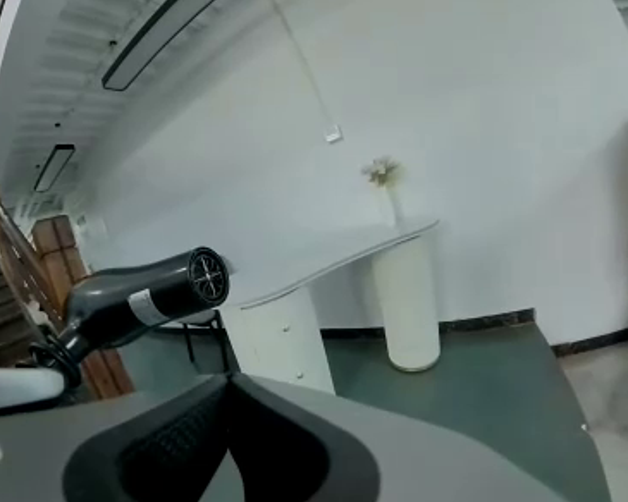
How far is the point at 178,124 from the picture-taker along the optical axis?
1.914 meters

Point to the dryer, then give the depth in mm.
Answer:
(133, 303), 190 mm

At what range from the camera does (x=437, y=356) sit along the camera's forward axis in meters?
1.436

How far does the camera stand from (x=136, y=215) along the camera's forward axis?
7.822 ft

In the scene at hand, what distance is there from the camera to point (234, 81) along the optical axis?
1.657 meters

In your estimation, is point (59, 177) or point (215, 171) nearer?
point (215, 171)

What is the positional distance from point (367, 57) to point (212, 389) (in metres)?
1.781

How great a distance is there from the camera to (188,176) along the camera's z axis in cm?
201.1

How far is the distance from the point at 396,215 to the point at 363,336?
2.711 ft

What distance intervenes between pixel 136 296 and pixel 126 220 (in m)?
3.045

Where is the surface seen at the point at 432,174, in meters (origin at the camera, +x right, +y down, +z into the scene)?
(0.671, -0.415, 1.449)

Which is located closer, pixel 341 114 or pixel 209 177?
pixel 341 114

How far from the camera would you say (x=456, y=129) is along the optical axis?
4.407 ft

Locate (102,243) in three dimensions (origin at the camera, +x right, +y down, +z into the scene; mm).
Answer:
(-2867, -119, 2793)

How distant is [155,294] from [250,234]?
5.907ft

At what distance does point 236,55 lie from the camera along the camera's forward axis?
1594 mm

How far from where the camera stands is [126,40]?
50.91 inches
